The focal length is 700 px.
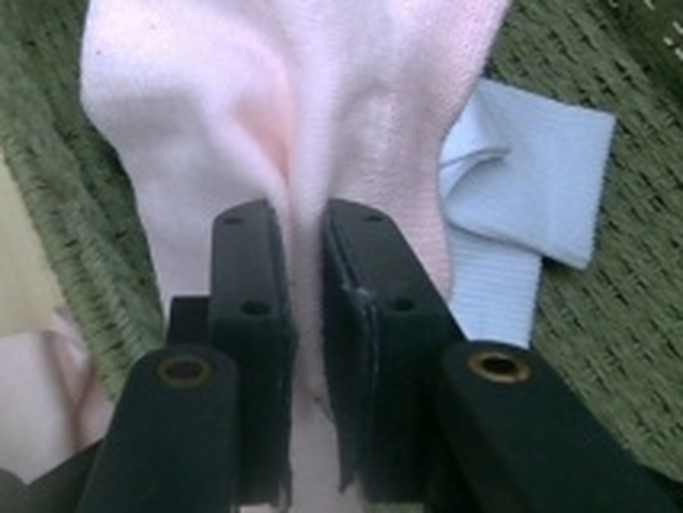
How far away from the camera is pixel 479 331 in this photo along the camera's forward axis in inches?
11.47

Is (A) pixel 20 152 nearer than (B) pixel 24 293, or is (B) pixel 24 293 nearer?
(A) pixel 20 152

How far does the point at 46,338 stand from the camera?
295 mm

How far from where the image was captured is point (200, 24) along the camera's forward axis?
0.320 ft

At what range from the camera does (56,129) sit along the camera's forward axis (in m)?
0.283

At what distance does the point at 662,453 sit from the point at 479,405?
259mm

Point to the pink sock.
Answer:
(280, 40)

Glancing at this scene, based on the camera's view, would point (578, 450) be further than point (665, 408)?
No

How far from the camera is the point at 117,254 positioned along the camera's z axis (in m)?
0.281

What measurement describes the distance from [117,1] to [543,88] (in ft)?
0.844

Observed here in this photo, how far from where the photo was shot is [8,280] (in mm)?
305

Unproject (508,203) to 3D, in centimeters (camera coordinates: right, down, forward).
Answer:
(6.6, -2.2, 29.4)

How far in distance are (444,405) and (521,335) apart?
0.738 feet

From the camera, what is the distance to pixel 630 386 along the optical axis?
0.298m

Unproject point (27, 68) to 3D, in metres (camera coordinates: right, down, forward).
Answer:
(-0.139, -0.083, 0.288)

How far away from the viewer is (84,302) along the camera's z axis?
0.186 meters

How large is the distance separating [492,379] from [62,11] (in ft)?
1.056

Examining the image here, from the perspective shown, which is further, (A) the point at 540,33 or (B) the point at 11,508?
(A) the point at 540,33
